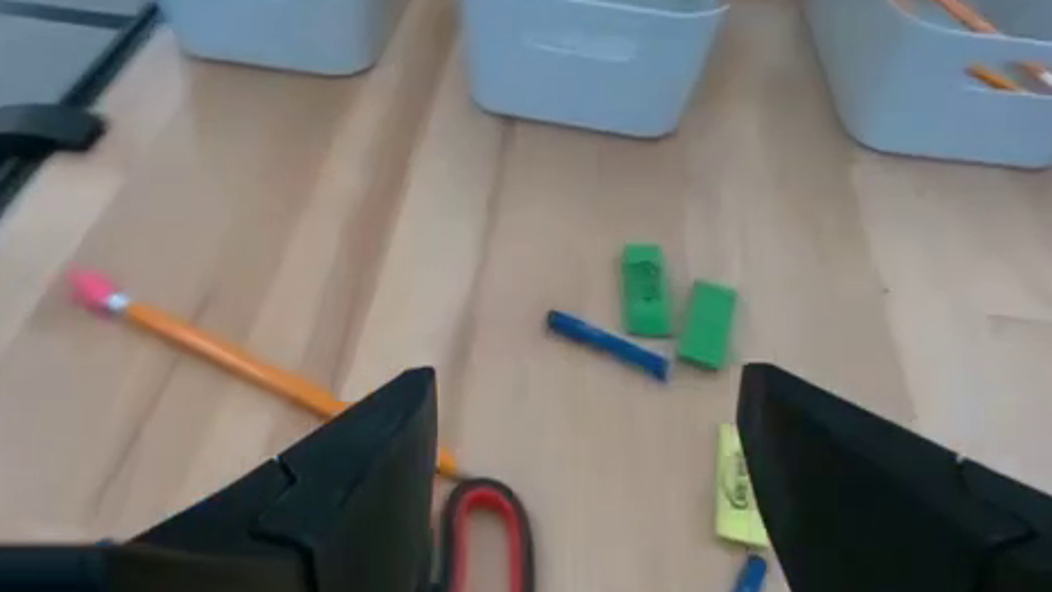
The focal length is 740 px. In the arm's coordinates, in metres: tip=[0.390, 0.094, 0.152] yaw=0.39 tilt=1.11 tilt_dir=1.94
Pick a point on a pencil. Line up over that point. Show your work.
Pencil: pixel (207, 348)
Going straight down, the gripper lands: below the picture
Gap right in the picture ≈ -0.131 m
Gap up in the picture ≈ 0.116 m
Picture right, in the arm's axes = (cos(yaw), sin(yaw)) = (cos(0.39), sin(0.39)) = (0.925, 0.380)
Picture up, in the arm's axes = (-sin(yaw), cos(yaw)) = (-0.380, 0.925)
Move = gap right × picture right + gap up × picture up = -0.131 × (0.925, 0.380) + 0.116 × (-0.380, 0.925) = (-0.165, 0.058) m
Goal = tip + move = (0.390, 0.094) + (-0.165, 0.058) = (0.225, 0.152) m
Length of the move = √((-0.165)² + 0.058²) = 0.175 m
Lined up before moving (within 0.02 m)? 0.175 ≥ 0.02, so no
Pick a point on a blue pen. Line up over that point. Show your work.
Blue pen: pixel (608, 343)
Going straight down, the gripper lands: below the picture
Gap right in the picture ≈ 0.034 m
Gap up in the picture ≈ 0.127 m
Picture right, in the arm's axes = (cos(yaw), sin(yaw)) = (cos(0.39), sin(0.39)) = (0.925, 0.380)
Picture up, in the arm's axes = (-sin(yaw), cos(yaw)) = (-0.380, 0.925)
Move = gap right × picture right + gap up × picture up = 0.034 × (0.925, 0.380) + 0.127 × (-0.380, 0.925) = (-0.017, 0.130) m
Goal = tip + move = (0.390, 0.094) + (-0.017, 0.130) = (0.373, 0.224) m
Length of the move = √((-0.017)² + 0.130²) = 0.131 m
Lined up before moving (within 0.02 m)? 0.131 ≥ 0.02, so no
